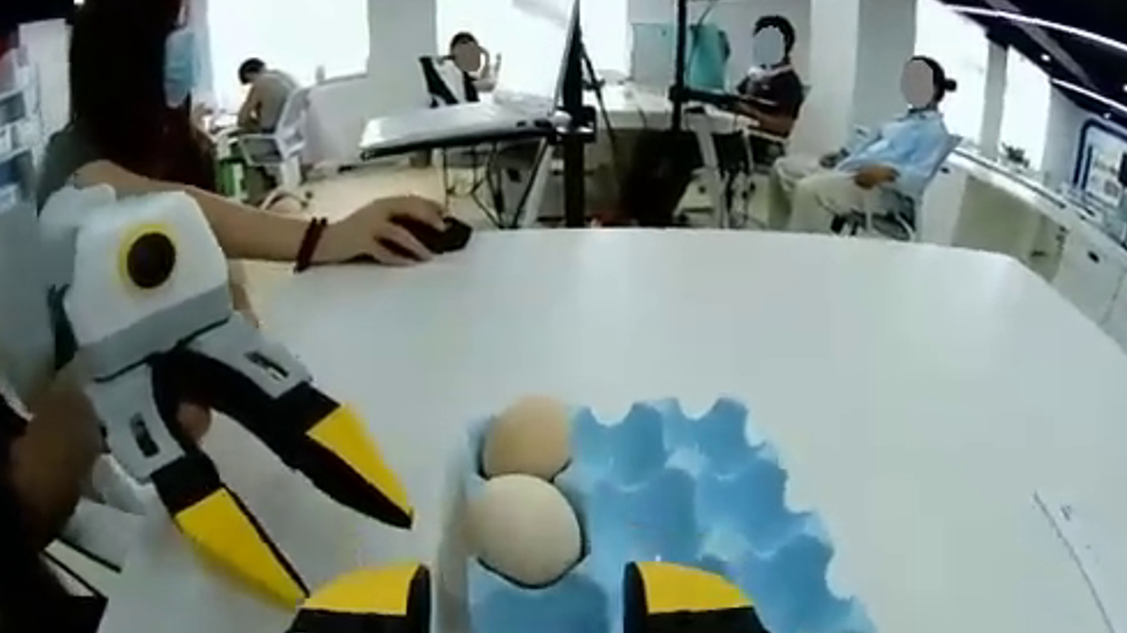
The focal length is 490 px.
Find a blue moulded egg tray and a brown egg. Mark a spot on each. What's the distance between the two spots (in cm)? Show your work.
Blue moulded egg tray: pixel (663, 483), depth ~ 20.1 cm
Brown egg: pixel (525, 442), depth ~ 20.9 cm
Offset across the image ~ 6.4 cm
Depth offset = 20.9 - 20.1 = 0.8 cm
Distance = sqrt(offset across the image**2 + depth offset**2) = sqrt(6.4**2 + 0.8**2) = 6.4 cm
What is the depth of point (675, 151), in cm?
194.4
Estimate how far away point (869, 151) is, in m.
1.559
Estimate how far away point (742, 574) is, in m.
0.157
